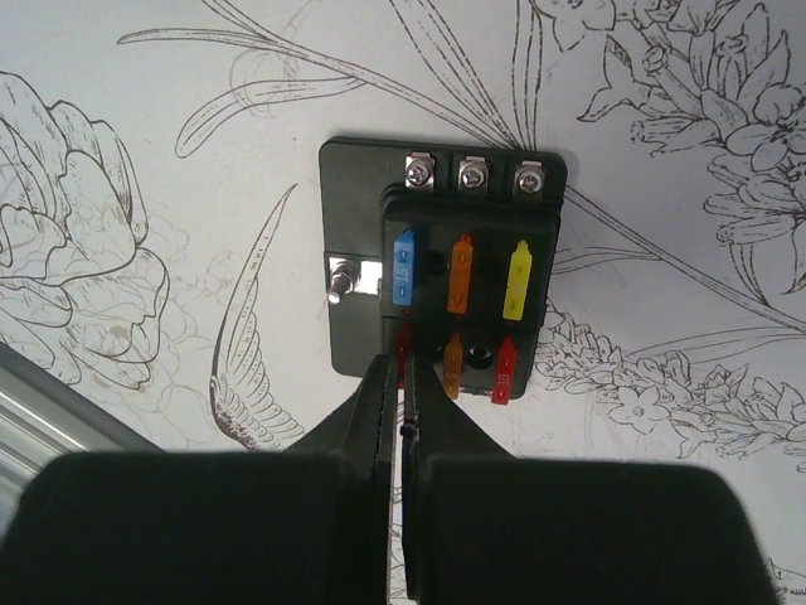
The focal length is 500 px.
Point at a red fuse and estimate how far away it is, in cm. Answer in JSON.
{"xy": [508, 356], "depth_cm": 15.2}
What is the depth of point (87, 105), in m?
0.155
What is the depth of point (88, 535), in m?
0.031
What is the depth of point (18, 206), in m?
0.180
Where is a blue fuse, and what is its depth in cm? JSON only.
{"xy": [404, 245], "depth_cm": 13.7}
